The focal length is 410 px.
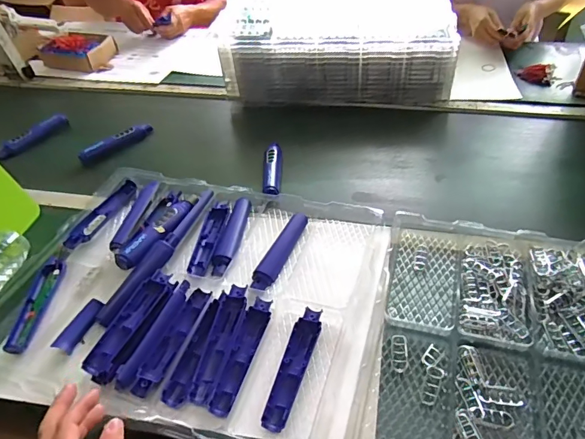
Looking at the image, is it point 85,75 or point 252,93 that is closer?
point 252,93

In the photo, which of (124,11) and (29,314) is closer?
(29,314)

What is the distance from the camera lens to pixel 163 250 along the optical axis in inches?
27.22

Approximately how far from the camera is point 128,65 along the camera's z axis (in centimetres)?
132.9

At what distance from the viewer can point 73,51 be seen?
4.139 feet

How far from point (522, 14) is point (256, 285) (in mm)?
1073

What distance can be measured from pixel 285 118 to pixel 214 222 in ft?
1.43

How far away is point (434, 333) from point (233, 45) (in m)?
0.80

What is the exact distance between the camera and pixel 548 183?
801 millimetres

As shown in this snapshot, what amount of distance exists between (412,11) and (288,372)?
90.5 cm

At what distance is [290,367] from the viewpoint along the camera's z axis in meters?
0.55

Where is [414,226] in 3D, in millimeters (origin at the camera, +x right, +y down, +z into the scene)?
(216, 13, 707)

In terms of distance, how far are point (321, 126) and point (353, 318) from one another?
59.8 centimetres

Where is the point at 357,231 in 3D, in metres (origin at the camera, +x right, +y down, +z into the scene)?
(0.119, 0.022, 0.731)

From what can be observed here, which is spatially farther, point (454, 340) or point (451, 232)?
point (451, 232)

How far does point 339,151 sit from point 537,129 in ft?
1.53

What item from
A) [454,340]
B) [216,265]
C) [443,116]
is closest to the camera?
[454,340]

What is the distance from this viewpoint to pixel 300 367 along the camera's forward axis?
549 millimetres

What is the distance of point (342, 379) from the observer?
54.3cm

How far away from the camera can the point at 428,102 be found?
1009 mm

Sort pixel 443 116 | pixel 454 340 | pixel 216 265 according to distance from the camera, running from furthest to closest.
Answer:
1. pixel 443 116
2. pixel 216 265
3. pixel 454 340

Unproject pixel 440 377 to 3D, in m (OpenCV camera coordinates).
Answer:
(0.194, 0.206, 0.519)

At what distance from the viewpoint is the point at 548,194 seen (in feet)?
2.60
